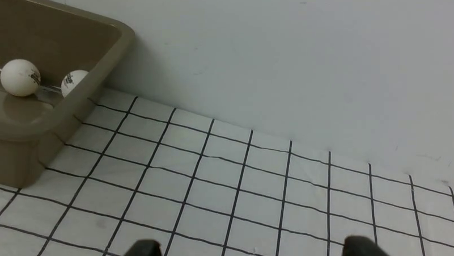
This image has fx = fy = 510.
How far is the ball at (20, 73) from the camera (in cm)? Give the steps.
Physical size ~ 3.9 cm
Edge pixels: (20, 59), (20, 96)
Size in the image = 96 - 59 = 37 px
Distance = focal length * physical size / size in the image = 510 * 3.9 / 37 = 53.8 cm
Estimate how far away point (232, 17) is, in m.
0.535
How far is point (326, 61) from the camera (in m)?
0.544
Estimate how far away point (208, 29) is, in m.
0.548
